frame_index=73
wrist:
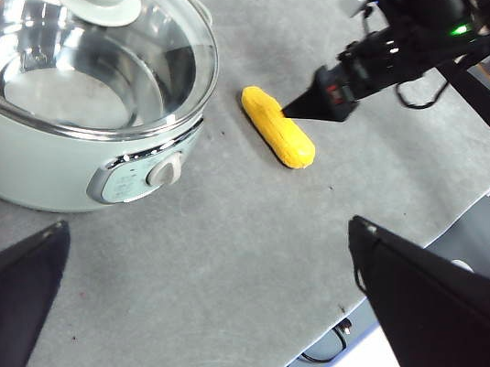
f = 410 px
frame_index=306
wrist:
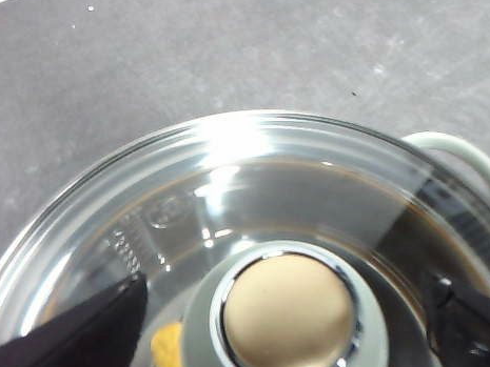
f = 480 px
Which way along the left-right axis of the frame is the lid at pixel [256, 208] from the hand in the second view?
left
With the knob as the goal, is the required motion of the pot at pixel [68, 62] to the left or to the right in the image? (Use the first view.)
right
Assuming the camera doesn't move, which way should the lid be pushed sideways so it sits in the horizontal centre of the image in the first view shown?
right
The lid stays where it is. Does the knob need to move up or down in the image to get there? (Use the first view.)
up
